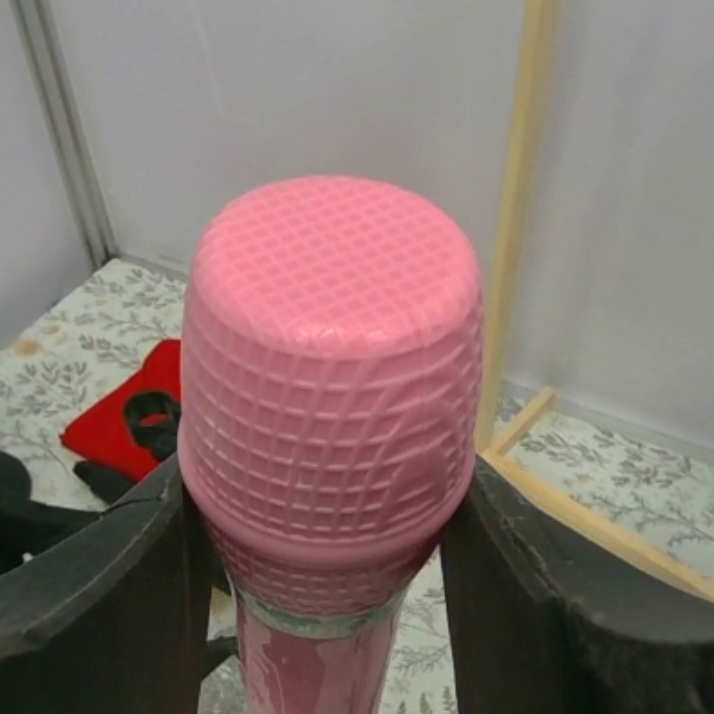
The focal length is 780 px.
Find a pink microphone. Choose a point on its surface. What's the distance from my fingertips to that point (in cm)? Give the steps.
Where the fingertips would meet: at (328, 461), depth ≈ 14.9 cm
Pink microphone: at (333, 291), depth ≈ 9.0 cm
Ahead = object depth - fingertip depth = 9.0 - 14.9 = -5.9 cm
Right of the fingertips ≈ 0.1 cm
Down from the fingertips ≈ -2.7 cm
Total distance = sqrt(ahead^2 + right^2 + down^2) = sqrt((-5.9)^2 + 0.1^2 + (-2.7)^2) = 6.5 cm
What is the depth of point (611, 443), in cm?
79.5
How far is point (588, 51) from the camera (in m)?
0.609
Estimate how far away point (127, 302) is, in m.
0.985
